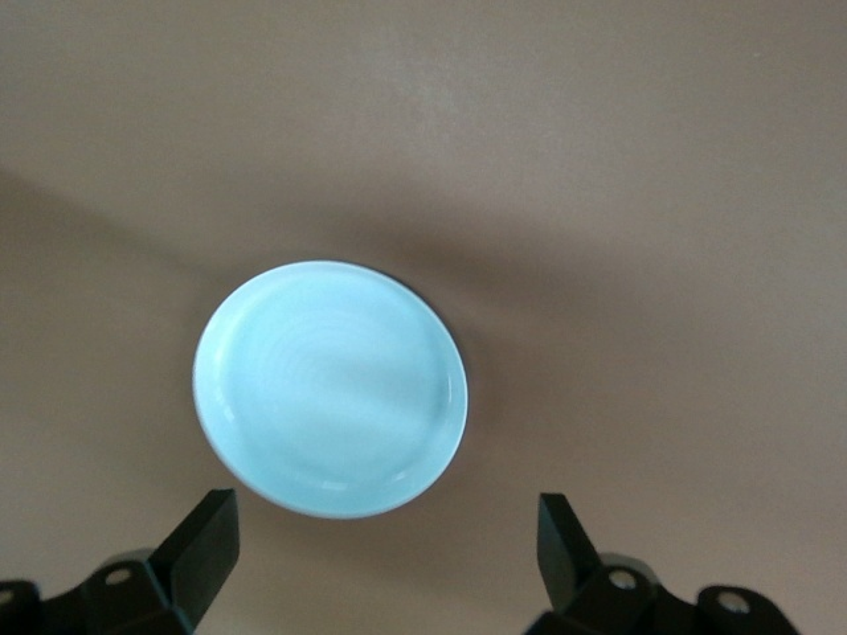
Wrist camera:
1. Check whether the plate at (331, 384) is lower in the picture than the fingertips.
no
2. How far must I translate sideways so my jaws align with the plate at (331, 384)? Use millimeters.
left 54 mm
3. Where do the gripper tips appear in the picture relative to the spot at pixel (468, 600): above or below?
above
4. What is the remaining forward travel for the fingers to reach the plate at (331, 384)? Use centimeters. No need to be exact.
approximately 19 cm
